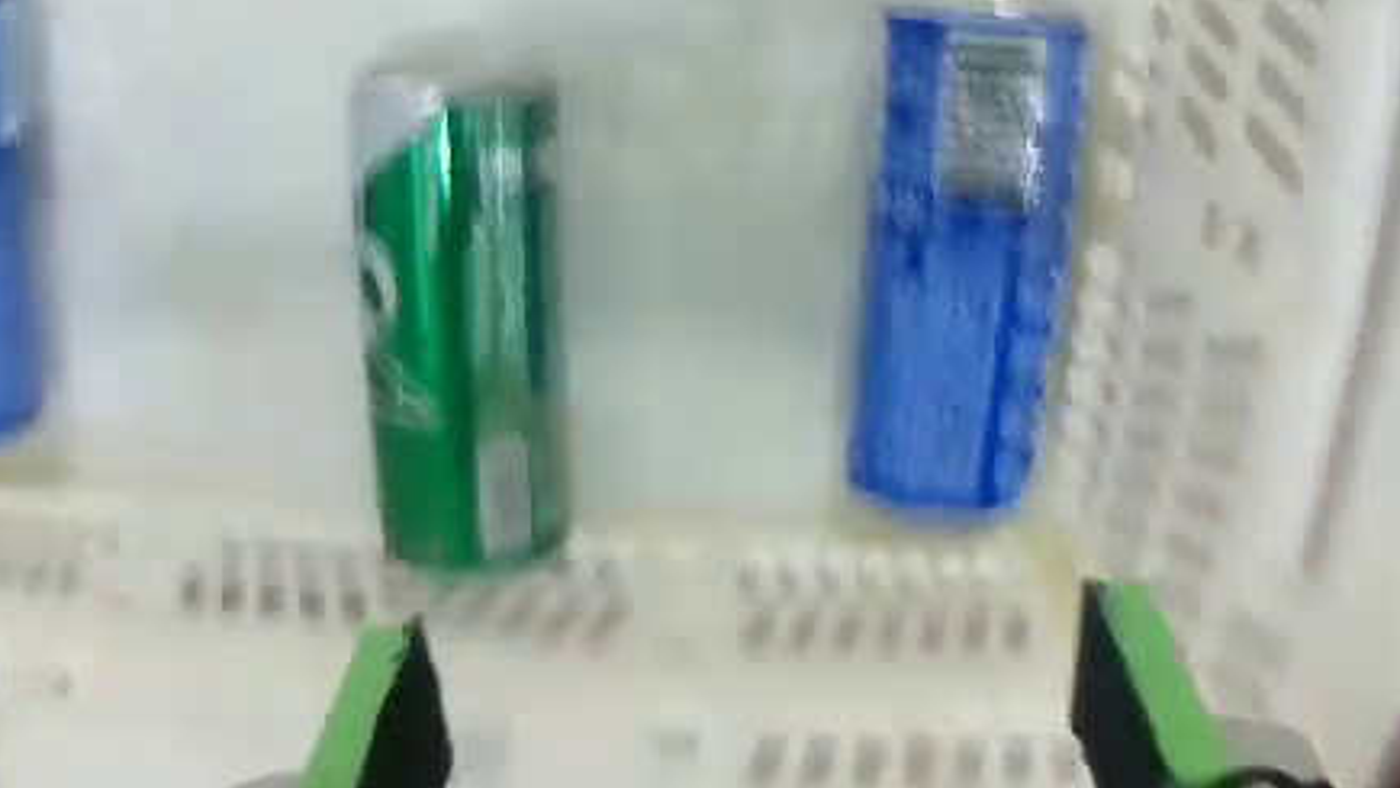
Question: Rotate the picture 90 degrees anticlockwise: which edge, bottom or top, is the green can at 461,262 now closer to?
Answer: bottom

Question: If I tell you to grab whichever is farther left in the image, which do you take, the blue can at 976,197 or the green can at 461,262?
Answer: the green can

